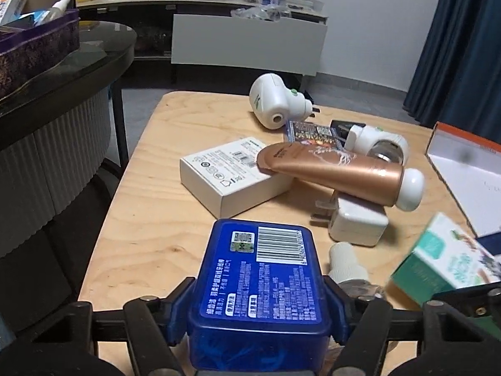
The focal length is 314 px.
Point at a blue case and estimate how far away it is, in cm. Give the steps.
Pixel: (260, 278)
Endpoints: (192, 293), (325, 298)
Apparent span = √((325 − 192)² + (298 − 293)²) = 133 px
True span ≈ 5.5 cm
Distance from the camera = focal length × true span / apparent span = 314 × 5.5 / 133 = 13.0 cm
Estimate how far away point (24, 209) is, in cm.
33.9
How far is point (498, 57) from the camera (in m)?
1.022
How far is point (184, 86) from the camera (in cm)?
138.9
